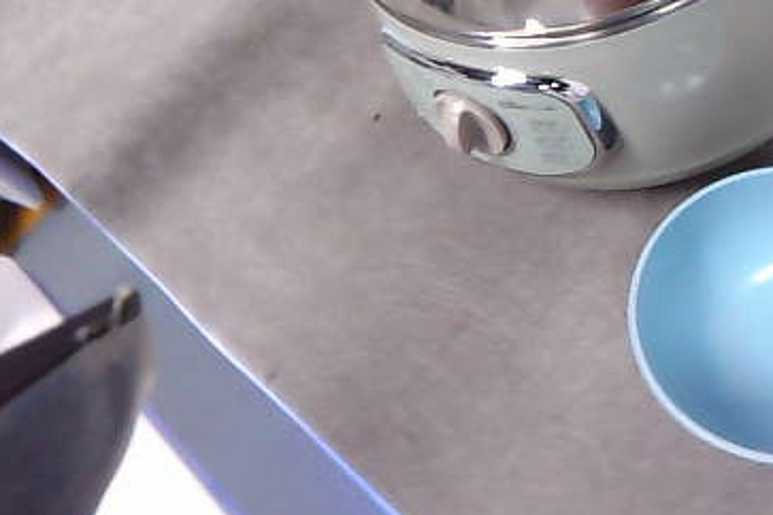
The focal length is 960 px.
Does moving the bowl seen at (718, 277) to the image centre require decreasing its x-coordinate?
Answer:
Yes.
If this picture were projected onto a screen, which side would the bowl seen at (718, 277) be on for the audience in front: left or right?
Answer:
Right.
